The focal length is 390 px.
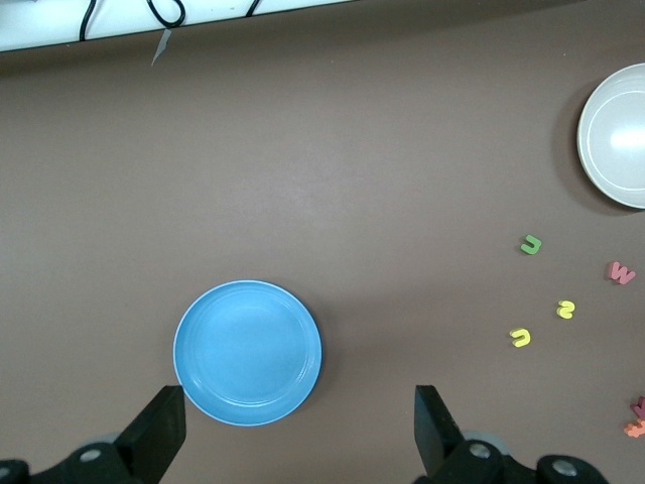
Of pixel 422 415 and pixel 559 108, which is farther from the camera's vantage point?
pixel 559 108

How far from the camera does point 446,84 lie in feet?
1.785

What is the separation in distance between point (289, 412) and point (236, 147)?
1.207ft

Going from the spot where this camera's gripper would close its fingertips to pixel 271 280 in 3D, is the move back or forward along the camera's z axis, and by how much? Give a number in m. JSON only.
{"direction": "forward", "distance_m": 0.381}

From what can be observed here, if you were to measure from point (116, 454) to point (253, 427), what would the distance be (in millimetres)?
490

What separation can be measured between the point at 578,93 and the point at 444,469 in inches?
24.44

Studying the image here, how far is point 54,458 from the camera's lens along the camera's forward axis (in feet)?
1.786

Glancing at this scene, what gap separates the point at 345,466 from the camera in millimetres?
552

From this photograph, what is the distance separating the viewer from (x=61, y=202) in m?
0.537

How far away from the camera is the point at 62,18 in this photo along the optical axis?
51.9 cm

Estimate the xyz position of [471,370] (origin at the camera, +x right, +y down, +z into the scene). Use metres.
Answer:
(0.207, 0.176, 0.552)

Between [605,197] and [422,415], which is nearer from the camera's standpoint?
[422,415]

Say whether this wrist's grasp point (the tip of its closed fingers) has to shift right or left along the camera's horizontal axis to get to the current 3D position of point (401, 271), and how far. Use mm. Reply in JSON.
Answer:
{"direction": "right", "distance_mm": 117}

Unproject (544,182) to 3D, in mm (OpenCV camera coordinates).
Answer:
(310, -91, 549)

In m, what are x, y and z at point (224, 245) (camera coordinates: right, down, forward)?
(-0.141, -0.001, 0.543)

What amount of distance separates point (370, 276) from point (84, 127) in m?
0.448

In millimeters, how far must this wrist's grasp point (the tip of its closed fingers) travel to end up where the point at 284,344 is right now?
385

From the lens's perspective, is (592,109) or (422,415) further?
(592,109)

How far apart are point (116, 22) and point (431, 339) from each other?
61.8cm

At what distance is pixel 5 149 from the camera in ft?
1.755

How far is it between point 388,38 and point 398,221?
0.255 meters

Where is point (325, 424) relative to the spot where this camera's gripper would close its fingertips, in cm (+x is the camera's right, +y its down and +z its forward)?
(0.9, 18.9, 38.6)

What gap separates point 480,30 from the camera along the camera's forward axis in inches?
21.42

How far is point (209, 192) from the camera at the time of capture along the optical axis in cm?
54.1

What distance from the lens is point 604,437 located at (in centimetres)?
55.8
